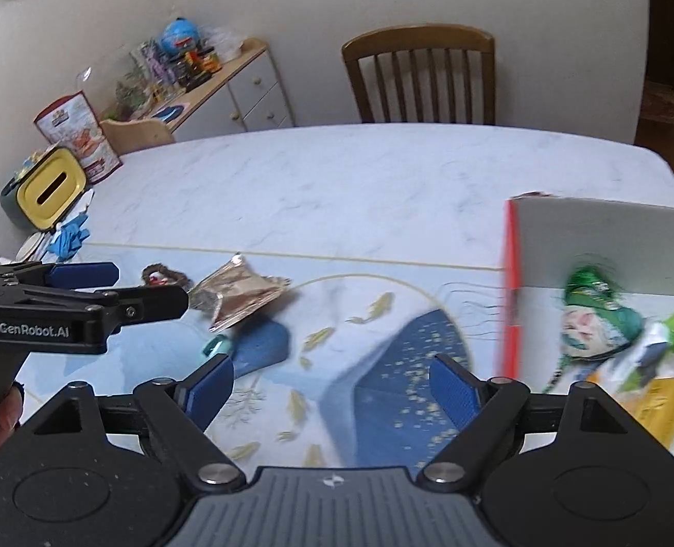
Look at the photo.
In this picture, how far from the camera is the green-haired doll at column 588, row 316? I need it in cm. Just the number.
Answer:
26.8
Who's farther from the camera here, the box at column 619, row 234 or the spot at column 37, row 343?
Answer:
box at column 619, row 234
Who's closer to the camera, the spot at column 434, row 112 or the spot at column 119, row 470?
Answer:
spot at column 119, row 470
